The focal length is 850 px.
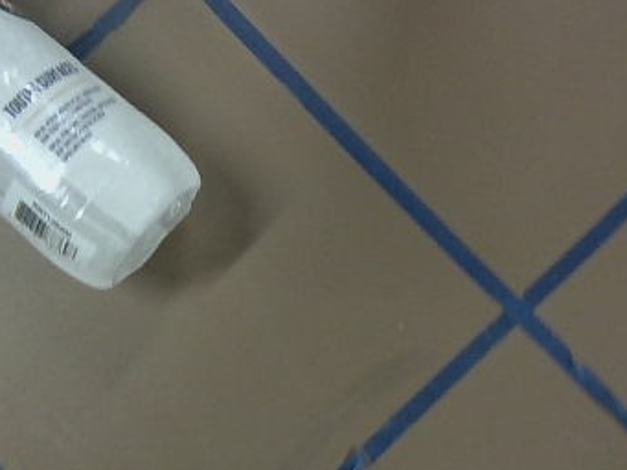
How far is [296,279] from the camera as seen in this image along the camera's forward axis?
417 millimetres

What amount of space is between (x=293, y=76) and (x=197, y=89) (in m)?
0.05

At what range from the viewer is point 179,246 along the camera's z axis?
416 mm

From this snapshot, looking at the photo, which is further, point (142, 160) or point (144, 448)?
point (144, 448)

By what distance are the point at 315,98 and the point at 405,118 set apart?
4.6 centimetres

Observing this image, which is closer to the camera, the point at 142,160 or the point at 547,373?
the point at 142,160

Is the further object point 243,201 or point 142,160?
point 243,201

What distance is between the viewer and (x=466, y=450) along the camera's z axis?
414mm

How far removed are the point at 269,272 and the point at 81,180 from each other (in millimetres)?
110

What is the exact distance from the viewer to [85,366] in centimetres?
41.0

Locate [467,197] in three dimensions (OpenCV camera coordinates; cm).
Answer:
(7.6, -1.9, 42.3)

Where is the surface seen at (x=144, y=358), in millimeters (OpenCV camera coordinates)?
(-82, 60, 411)

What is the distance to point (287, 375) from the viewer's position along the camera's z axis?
0.41 meters

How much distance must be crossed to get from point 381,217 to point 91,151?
0.482 ft

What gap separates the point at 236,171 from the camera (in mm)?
420

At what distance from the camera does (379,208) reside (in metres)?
0.42

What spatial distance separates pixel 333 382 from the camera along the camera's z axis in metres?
0.41

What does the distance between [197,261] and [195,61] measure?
0.326 feet

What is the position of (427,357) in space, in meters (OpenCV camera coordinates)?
(0.056, 0.060, 0.417)

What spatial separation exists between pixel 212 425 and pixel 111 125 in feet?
0.50

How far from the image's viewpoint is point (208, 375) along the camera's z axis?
1.352 ft
